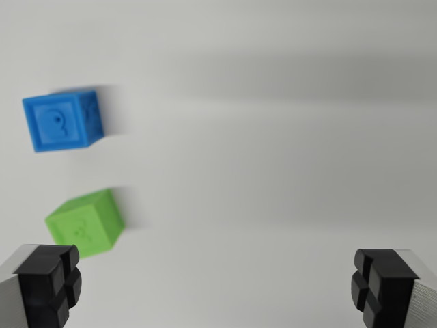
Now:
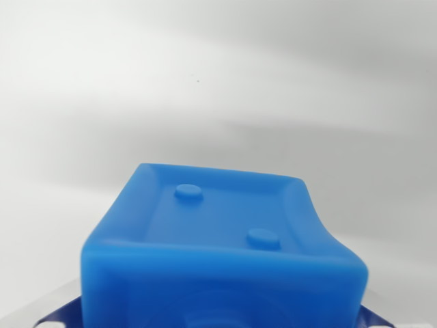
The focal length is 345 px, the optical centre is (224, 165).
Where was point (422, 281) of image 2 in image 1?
[187, 142]
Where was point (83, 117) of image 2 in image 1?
[8, 96]
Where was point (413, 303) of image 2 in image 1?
[188, 155]
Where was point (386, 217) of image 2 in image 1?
[156, 114]
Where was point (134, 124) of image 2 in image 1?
[29, 94]
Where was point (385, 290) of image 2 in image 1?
[171, 151]
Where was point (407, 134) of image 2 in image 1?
[149, 73]
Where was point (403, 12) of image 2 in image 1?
[125, 21]
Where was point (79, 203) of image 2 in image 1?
[16, 137]
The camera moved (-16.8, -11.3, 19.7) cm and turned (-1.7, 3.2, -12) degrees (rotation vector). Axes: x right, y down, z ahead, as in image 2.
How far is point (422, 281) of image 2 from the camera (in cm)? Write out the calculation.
Match in image 1: (187, 142)
Lens distortion: small
With the camera's turn undone = (187, 142) rotated by (1.7, -3.2, 12) degrees = (174, 122)
Shift in x = 174 − 422 = -248 px
Pixels from centre = 174 − 224 = -50 px
Depth = (focal length × move right − pixels from centre × move ahead) / shift = (345 × (-16.8) − (-50) × 19.7) / (-248) = (-5796 − (-985)) / (-248) = -4811 / (-248) = 19.4 cm
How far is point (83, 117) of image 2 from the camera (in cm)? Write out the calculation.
Match in image 1: (8, 96)
Lens distortion: small
With the camera's turn undone = (8, 96) rotated by (1.7, -3.2, 12) degrees = (0, 35)
Shift in x = 0 − 83 = -83 px
Pixels from centre = 0 − 224 = -224 px
Depth = (focal length × move right − pixels from centre × move ahead) / shift = (345 × (-16.8) − (-224) × 19.7) / (-83) = (-5796 − (-4412.8)) / (-83) = -1383.2 / (-83) = 16.7 cm
